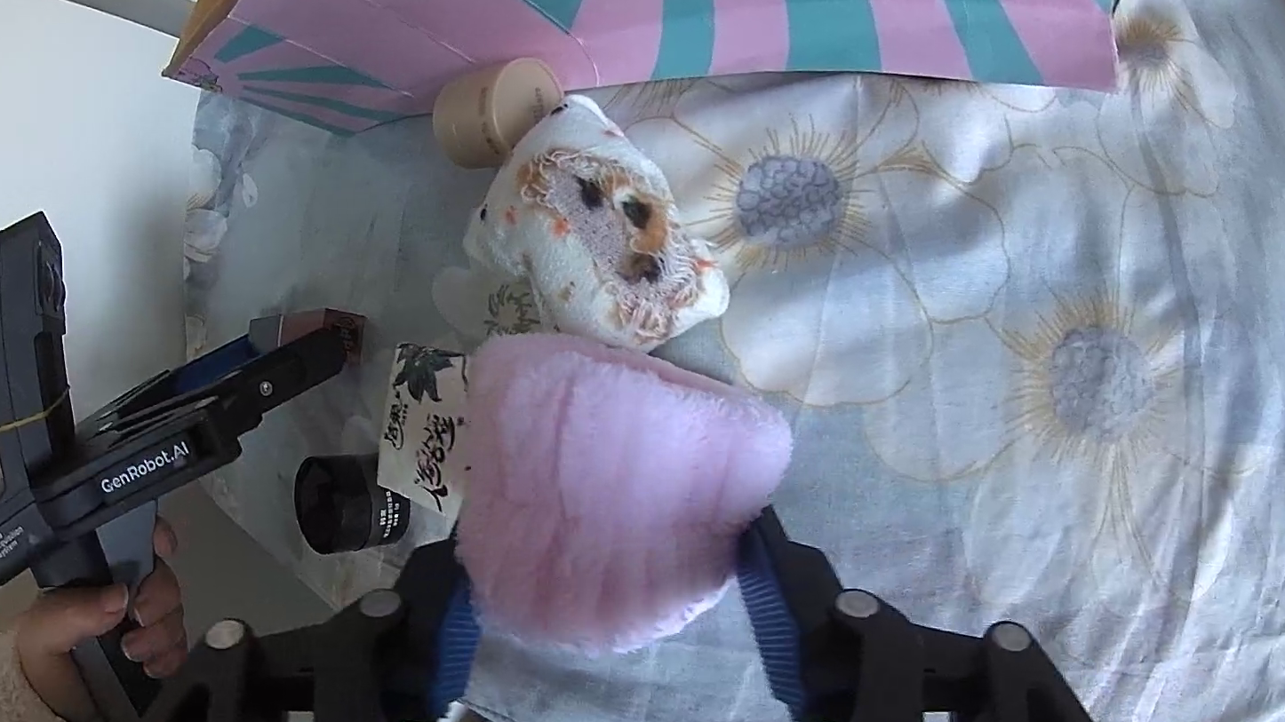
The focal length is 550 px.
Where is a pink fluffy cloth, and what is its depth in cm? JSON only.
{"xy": [620, 472], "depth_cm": 10.5}
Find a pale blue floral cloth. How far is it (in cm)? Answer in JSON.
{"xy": [966, 256], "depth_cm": 9.9}
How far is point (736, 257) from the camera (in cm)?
12.5
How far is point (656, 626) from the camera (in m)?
0.107
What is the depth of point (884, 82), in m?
0.111
